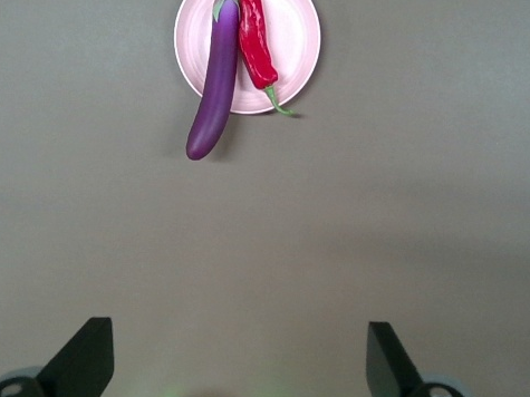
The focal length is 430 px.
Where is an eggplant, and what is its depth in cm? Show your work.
Pixel: (218, 92)
Edge pixels: (207, 65), (236, 71)
Span in the image = sqrt((236 - 207)^2 + (71 - 65)^2) = 30 px
Physical span: about 3.8 cm
Distance from the camera = focal length * physical span / span in the image = 430 * 3.8 / 30 = 54.5 cm
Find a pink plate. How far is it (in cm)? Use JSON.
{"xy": [290, 13], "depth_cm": 58.8}
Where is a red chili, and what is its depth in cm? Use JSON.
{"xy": [253, 28], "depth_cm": 56.4}
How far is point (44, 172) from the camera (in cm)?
65.2
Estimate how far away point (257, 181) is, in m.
0.641
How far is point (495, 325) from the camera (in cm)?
66.6
